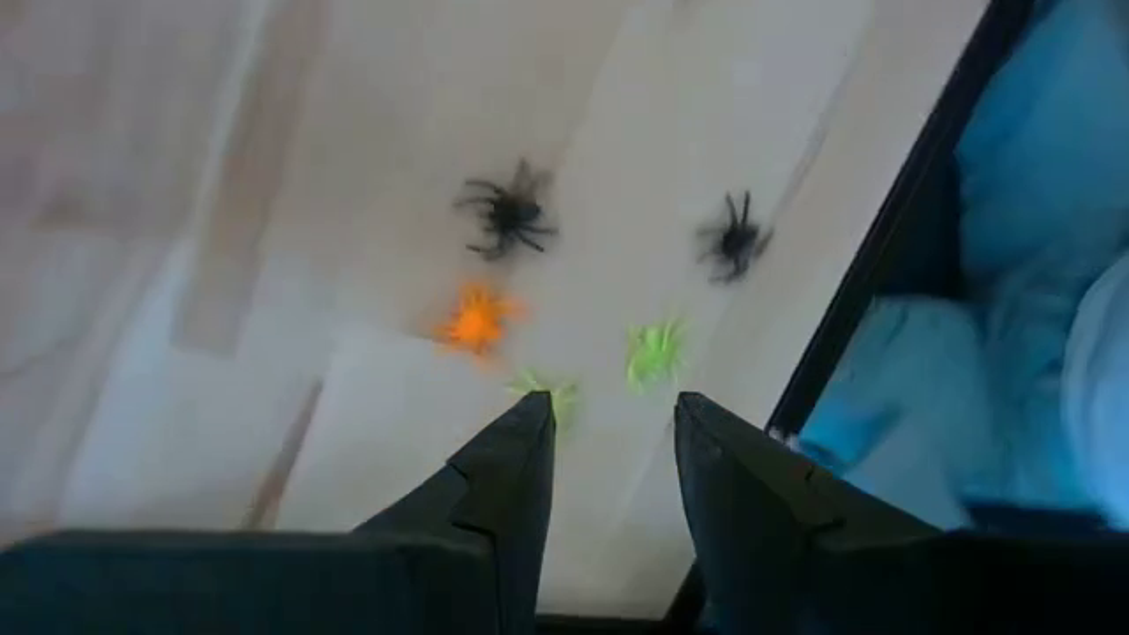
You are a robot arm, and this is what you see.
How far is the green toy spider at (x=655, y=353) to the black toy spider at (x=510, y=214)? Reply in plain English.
From the green toy spider at (x=655, y=353) to the black toy spider at (x=510, y=214) it is 8.4cm.
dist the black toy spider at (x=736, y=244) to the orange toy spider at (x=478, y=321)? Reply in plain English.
The distance separating the black toy spider at (x=736, y=244) and the orange toy spider at (x=478, y=321) is roughly 10.7cm.
